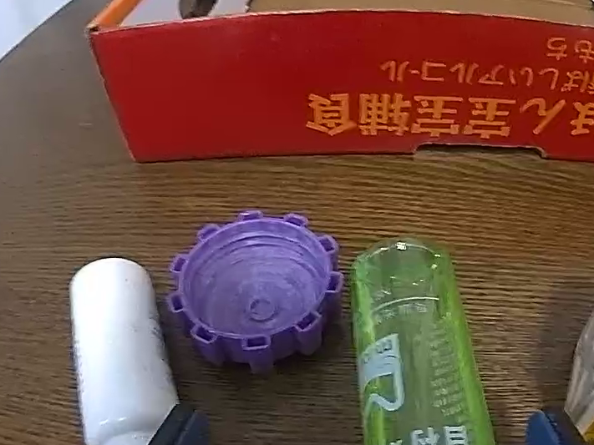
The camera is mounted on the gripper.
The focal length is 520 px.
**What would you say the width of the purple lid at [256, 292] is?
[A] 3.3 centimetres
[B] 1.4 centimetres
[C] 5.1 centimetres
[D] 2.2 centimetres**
C

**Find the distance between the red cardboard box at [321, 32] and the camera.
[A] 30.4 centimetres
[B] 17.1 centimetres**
B

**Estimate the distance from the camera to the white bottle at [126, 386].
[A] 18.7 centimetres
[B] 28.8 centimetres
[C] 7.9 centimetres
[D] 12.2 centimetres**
D

